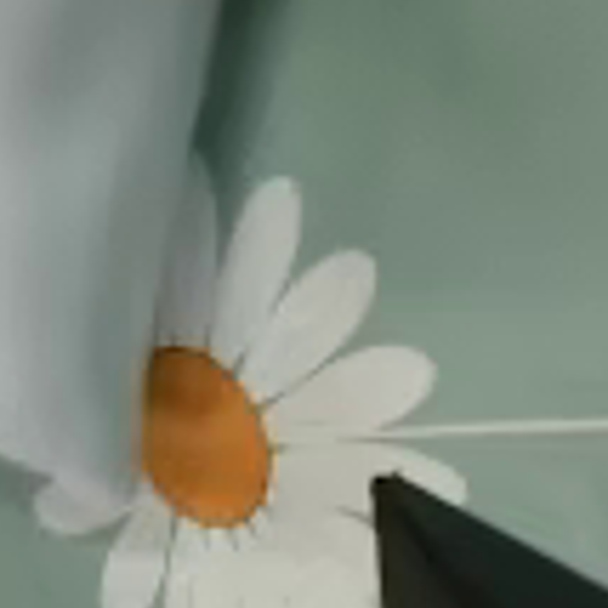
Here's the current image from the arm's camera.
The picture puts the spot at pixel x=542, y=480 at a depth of 0.230 m.
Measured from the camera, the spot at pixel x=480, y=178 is 0.225 m away.
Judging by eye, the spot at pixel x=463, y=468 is 0.240 m from the camera.
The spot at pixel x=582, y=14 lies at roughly 0.208 m from the camera.
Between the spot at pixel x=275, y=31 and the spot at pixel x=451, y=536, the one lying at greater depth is the spot at pixel x=275, y=31.
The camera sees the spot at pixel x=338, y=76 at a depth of 0.238 m.
